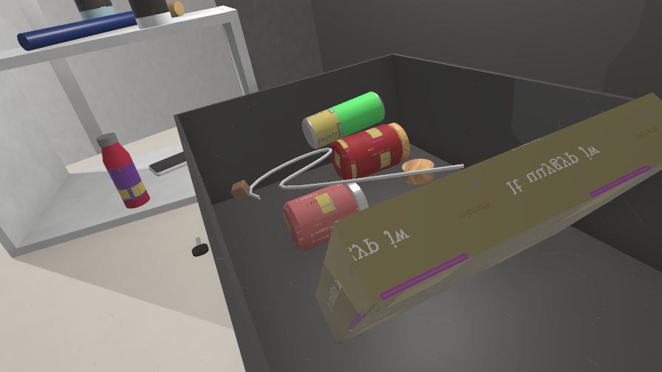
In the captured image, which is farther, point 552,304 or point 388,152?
point 388,152

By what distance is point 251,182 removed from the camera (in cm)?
68.6

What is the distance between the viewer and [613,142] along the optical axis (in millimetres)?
284

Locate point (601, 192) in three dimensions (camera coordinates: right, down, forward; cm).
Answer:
(18.4, 0.4, 26.1)

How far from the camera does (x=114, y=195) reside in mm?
749

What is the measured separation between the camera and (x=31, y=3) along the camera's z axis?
1690 millimetres

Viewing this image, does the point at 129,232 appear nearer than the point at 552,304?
No

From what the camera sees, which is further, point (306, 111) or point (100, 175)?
point (100, 175)

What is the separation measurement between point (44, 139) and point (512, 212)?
950mm

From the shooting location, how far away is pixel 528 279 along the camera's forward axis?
0.409 meters

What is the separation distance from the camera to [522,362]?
33.1cm

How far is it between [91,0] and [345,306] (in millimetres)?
755

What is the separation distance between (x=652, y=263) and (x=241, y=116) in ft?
1.862

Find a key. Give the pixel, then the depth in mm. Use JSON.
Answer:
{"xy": [199, 248], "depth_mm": 563}

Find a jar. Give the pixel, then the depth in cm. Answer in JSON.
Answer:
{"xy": [321, 213], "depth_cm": 48.5}

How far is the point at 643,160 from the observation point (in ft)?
0.912

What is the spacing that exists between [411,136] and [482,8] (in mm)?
353

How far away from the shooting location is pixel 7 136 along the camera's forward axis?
2.300 feet

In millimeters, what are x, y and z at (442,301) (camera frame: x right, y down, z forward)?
(117, 121, 403)

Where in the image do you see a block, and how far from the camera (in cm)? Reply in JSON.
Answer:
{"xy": [240, 190], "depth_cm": 54.2}
